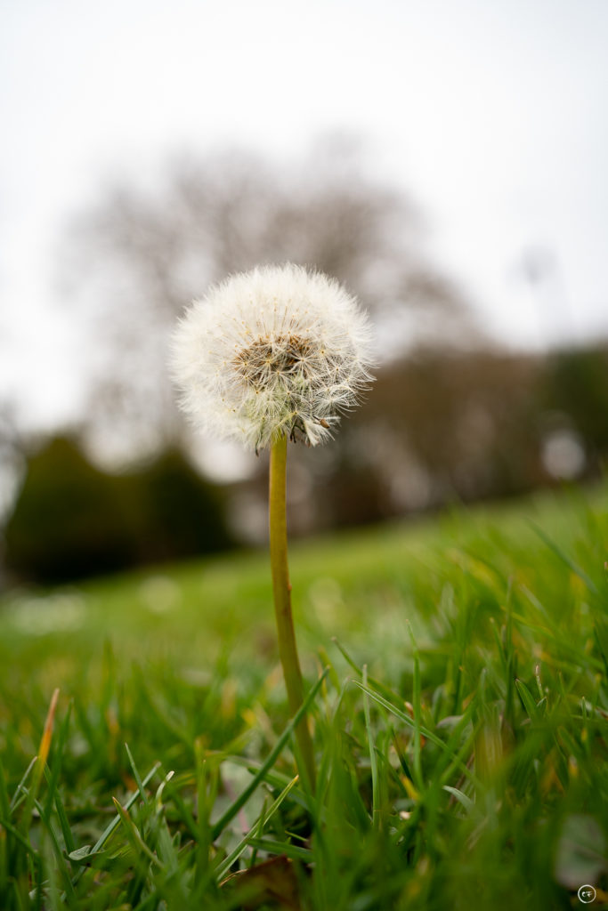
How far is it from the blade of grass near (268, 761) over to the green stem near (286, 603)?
around 3.5 cm
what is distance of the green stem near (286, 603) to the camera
around 15.5 cm
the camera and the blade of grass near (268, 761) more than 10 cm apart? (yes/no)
yes
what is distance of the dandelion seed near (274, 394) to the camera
around 16.0 cm
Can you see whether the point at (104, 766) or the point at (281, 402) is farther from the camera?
the point at (104, 766)
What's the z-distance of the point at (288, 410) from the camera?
around 15.7 cm
